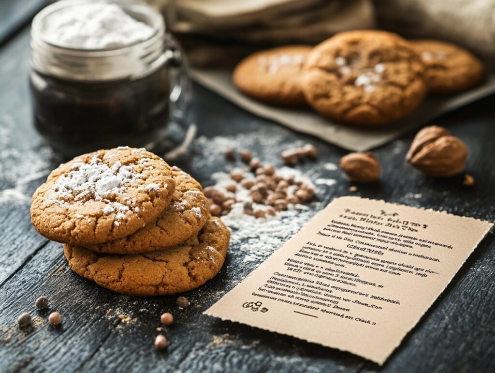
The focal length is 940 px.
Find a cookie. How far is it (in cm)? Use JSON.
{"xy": [156, 265], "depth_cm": 45.8}
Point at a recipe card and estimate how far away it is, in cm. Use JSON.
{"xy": [355, 276], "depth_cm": 46.3}
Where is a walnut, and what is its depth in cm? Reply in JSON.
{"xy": [437, 152], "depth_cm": 54.0}
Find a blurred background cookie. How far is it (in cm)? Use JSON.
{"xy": [364, 78], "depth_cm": 59.8}
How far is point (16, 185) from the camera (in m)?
0.545
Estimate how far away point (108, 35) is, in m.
0.546
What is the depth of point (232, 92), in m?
0.643
